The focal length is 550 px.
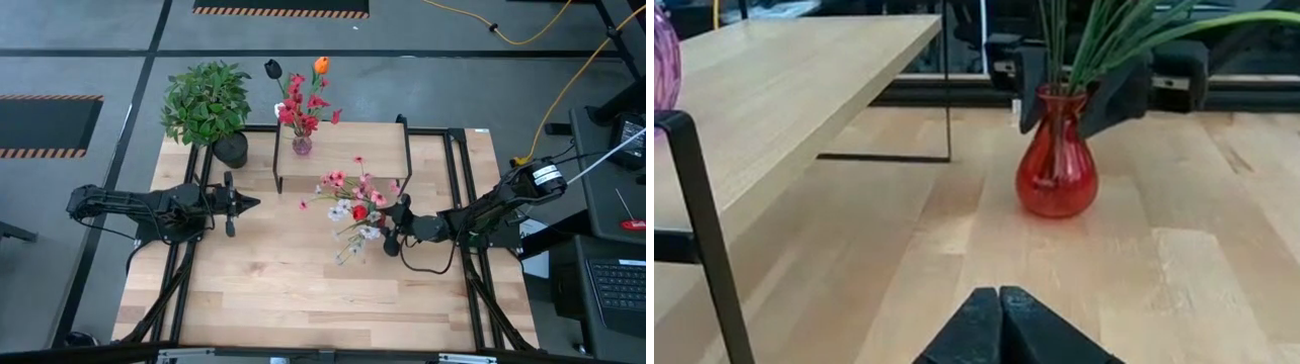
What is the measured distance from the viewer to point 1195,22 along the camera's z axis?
364 millimetres

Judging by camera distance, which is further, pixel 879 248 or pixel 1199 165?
pixel 1199 165

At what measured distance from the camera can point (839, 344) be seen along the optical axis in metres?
0.327

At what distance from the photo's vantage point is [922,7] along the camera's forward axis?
110.7 centimetres

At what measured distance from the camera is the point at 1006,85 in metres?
0.523

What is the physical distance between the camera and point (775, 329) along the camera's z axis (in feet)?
1.109

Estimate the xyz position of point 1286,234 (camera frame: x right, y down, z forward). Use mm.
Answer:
(240, 42, 444)

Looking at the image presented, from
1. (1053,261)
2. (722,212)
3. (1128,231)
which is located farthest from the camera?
(1128,231)

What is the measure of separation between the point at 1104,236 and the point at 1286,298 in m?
0.131

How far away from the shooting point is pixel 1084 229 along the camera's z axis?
0.454m

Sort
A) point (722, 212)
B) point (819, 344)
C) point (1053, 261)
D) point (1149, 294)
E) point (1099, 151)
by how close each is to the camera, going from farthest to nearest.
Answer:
point (1099, 151)
point (1053, 261)
point (1149, 294)
point (819, 344)
point (722, 212)

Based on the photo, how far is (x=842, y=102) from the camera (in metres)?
0.275

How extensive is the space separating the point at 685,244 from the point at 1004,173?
0.418m

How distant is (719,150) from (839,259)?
21.0 cm

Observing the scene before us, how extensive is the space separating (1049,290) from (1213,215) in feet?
0.594

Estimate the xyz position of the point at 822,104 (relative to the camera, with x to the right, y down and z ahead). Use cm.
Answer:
(-7.8, -3.9, 27.2)

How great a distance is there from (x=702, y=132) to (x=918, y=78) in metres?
0.592

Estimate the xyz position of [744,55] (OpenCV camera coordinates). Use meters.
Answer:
(-0.164, -0.089, 0.379)

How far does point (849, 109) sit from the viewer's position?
0.278 meters

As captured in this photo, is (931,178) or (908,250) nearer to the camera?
(908,250)

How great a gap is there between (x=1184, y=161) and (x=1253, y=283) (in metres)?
0.217

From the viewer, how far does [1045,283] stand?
1.267ft

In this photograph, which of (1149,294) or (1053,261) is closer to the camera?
(1149,294)
